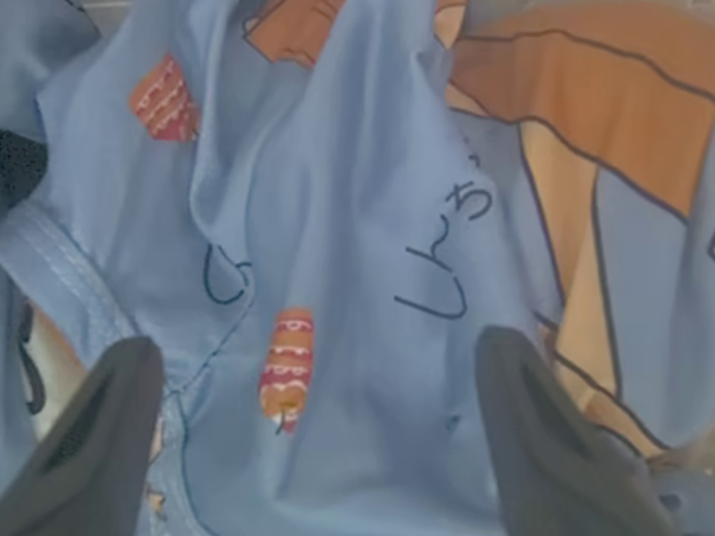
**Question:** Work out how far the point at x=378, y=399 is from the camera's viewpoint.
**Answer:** 0.148 m.

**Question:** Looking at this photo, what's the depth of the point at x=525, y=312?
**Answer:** 0.150 m.

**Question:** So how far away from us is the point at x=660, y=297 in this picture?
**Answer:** 0.147 m.

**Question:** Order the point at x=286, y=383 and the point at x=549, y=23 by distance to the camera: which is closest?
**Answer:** The point at x=286, y=383.

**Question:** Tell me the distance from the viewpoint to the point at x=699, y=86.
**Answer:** 0.151 m.

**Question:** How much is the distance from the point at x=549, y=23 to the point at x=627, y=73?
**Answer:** 0.021 m.

